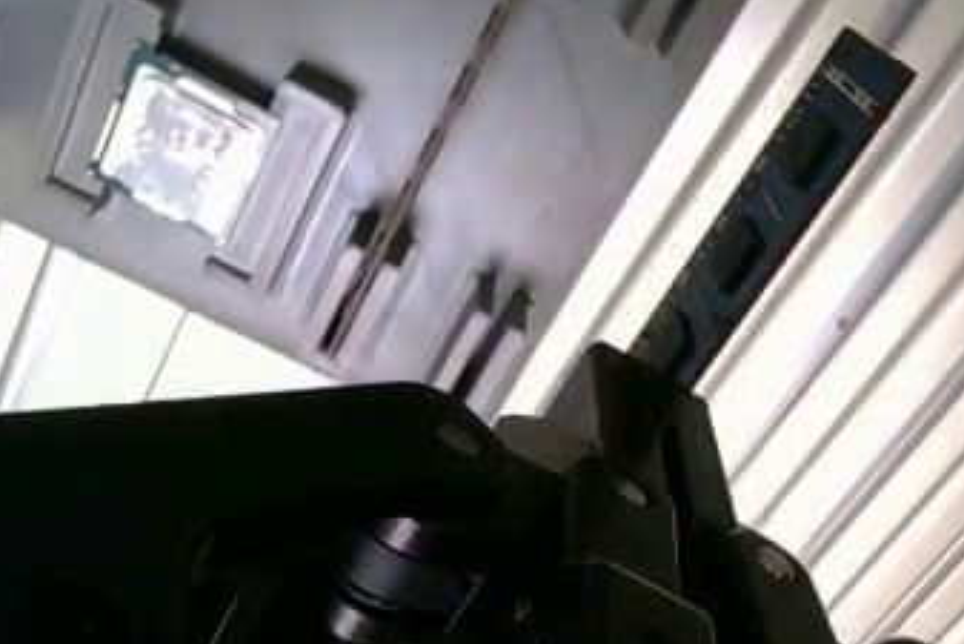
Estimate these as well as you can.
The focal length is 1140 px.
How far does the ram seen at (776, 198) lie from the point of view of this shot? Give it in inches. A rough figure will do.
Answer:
around 6 in
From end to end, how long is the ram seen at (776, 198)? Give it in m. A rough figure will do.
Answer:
around 0.05 m
